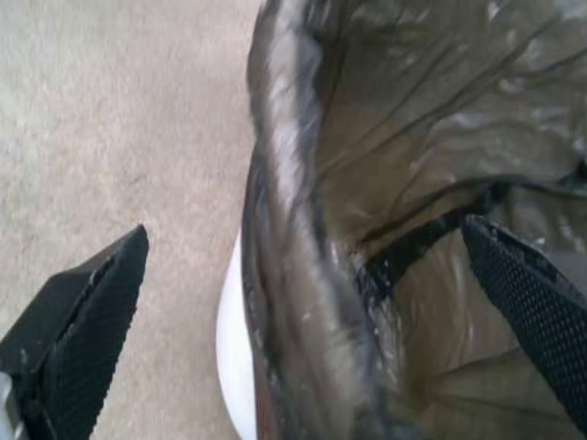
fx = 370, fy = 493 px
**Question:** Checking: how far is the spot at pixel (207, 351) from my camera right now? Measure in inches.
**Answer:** approximately 12.1 inches

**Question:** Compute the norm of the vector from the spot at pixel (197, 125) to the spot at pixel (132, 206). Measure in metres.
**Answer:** approximately 0.096 metres

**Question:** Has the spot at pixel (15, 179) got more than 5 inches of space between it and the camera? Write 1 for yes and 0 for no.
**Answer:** 1

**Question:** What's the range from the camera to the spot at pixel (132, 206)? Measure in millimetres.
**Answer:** approximately 323 millimetres

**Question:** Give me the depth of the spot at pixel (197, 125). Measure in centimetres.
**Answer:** approximately 37.9 centimetres

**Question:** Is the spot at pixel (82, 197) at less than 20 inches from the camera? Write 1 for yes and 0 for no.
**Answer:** 1

